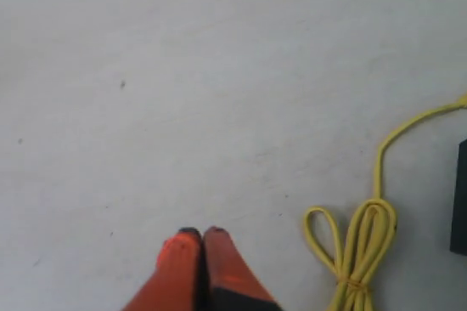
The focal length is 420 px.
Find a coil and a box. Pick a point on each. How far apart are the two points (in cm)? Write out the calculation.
Coil: pixel (356, 255), depth ≈ 27.1 cm
Box: pixel (464, 208), depth ≈ 28.0 cm
Difference across the image ≈ 8.0 cm
Depth difference = 28.0 - 27.1 = 0.9 cm
Total distance = √(difference across the image² + depth difference²) = √(8.0² + 0.9²) = 8.1 cm
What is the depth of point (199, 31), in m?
0.341
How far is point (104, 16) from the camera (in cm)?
34.4
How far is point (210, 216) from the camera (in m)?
0.288
